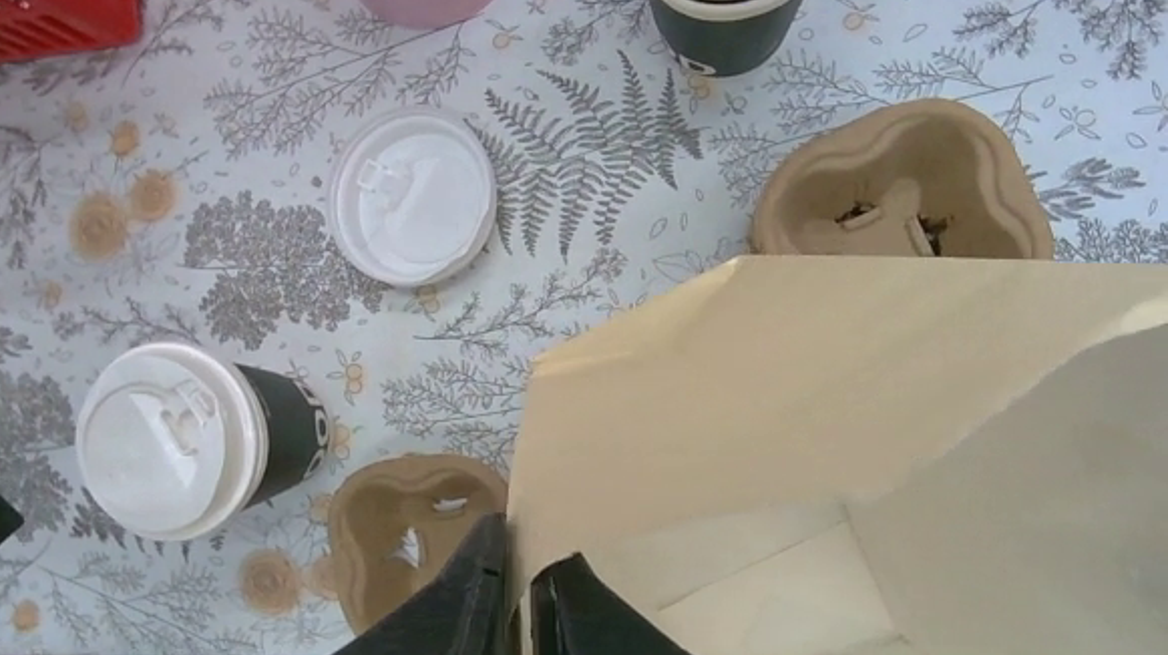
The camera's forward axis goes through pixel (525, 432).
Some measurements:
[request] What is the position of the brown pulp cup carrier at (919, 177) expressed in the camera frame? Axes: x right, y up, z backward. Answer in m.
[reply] (0.174, 0.113, -0.347)
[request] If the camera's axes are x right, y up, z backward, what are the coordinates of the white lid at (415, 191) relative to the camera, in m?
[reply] (-0.059, 0.128, -0.420)
